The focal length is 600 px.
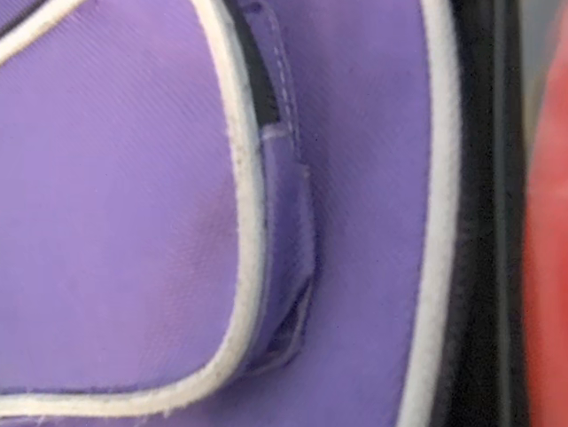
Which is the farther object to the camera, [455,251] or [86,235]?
[86,235]

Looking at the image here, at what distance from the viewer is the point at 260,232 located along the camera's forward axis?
97mm

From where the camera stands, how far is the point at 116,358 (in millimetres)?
120

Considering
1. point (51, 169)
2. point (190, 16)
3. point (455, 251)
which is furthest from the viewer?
point (51, 169)

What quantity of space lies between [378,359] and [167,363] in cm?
4.4

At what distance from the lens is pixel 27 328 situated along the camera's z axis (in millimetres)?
139

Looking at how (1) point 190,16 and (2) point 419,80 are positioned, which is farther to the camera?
(1) point 190,16

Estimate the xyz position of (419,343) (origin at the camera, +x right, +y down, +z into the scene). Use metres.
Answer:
(0.019, 0.017, 0.084)

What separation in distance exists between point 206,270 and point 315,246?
0.023 metres

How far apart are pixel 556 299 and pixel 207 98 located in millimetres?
67

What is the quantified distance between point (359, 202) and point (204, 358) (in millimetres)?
38

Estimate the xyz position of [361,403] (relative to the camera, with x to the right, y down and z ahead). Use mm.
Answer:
(12, 26, 87)

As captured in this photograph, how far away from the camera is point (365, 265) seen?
0.299 ft

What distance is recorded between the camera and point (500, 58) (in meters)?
0.091

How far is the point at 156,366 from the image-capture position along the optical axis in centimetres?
11.3

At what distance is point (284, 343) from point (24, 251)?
77mm

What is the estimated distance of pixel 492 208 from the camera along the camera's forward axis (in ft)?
0.293

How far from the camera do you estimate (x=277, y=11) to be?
108 millimetres

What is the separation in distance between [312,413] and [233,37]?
0.060 metres

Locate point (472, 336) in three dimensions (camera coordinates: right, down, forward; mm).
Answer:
(29, 17, 90)

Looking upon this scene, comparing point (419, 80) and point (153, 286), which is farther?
point (153, 286)

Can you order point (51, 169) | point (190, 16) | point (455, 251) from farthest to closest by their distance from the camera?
point (51, 169), point (190, 16), point (455, 251)

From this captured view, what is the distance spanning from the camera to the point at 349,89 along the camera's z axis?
0.319 feet
